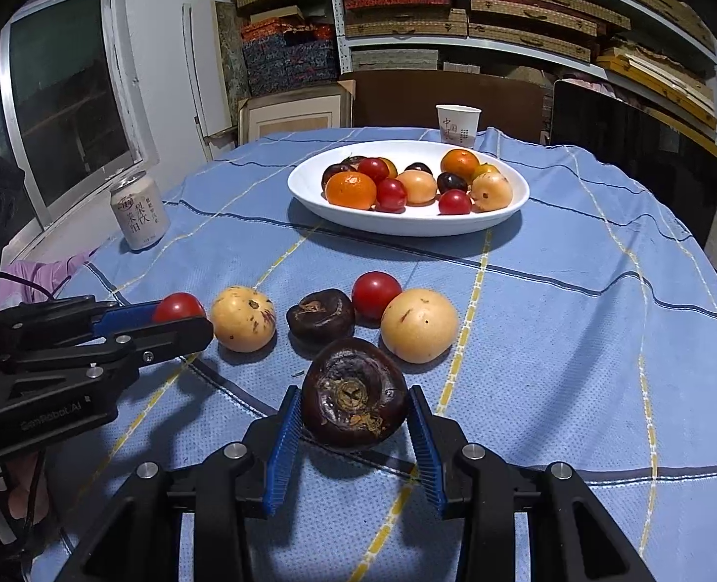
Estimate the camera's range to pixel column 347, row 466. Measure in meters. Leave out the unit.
0.124

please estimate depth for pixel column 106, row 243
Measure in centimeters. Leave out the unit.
34.0

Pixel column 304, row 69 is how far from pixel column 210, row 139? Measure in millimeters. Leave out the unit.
603

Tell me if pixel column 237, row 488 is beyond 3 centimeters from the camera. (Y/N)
Y

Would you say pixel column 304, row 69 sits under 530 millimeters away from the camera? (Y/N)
N

